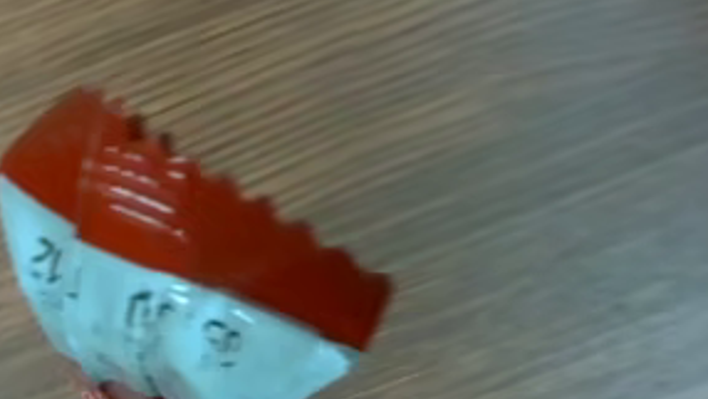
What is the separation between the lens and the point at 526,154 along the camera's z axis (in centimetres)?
22.0

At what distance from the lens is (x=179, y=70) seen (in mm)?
186

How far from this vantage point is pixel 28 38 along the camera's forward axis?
174mm

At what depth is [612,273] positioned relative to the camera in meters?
0.23

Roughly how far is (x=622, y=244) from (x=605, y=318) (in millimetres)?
21

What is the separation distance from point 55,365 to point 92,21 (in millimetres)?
85

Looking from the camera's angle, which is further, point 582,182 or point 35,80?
point 582,182

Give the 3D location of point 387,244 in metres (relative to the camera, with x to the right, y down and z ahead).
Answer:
(0.008, 0.011, 0.212)

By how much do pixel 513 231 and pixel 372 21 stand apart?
6.7 centimetres

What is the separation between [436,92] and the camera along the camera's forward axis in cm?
20.9

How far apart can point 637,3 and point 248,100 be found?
104 mm

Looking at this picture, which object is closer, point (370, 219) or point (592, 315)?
point (370, 219)

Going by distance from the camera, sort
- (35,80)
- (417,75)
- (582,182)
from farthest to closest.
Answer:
(582,182) → (417,75) → (35,80)

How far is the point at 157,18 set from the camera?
0.599ft

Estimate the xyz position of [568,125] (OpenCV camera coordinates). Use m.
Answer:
(0.054, -0.019, 0.222)

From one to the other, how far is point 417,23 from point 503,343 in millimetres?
89

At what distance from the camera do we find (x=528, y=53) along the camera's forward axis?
215 mm

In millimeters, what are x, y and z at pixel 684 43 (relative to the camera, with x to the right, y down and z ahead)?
(84, -41, 228)

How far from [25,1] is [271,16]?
2.26 inches

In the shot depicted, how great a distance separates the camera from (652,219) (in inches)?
9.27

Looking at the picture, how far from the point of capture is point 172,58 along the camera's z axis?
0.18 m

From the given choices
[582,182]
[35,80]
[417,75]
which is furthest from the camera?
[582,182]

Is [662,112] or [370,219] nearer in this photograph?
[370,219]
